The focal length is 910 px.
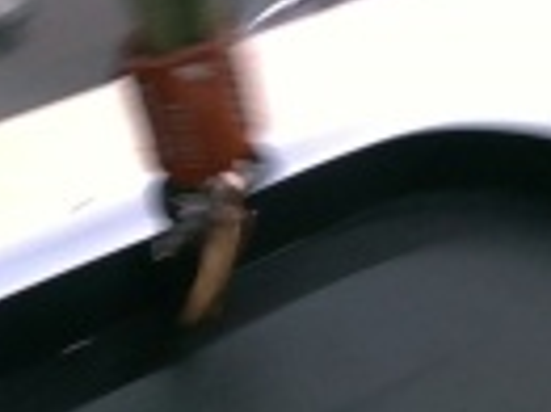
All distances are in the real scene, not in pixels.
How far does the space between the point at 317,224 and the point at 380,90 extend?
94 mm

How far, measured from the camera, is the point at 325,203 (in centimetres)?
29.4

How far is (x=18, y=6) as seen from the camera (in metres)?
1.532

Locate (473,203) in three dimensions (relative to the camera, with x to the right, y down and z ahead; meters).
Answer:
(0.066, -0.001, 0.313)

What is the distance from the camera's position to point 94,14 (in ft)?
5.415

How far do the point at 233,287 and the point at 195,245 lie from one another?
0.039 m

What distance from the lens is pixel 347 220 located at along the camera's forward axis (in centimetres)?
30.2

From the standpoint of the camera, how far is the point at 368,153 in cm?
29.1

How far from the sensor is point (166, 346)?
26.6 cm

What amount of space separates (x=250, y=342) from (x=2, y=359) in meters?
0.071

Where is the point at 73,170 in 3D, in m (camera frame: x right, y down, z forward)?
(-0.078, -0.014, 0.345)

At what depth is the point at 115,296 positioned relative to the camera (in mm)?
260

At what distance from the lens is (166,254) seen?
255 millimetres

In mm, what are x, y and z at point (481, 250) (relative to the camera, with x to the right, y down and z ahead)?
(66, 14, 302)

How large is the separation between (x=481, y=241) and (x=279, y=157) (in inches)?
3.07

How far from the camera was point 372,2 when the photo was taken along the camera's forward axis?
45.4cm
